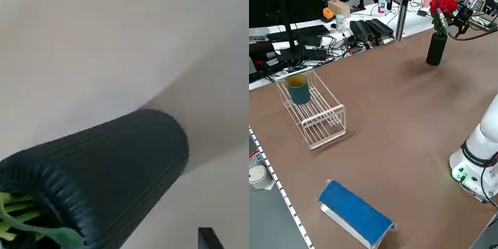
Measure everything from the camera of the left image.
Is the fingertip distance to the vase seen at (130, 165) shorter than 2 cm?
nope
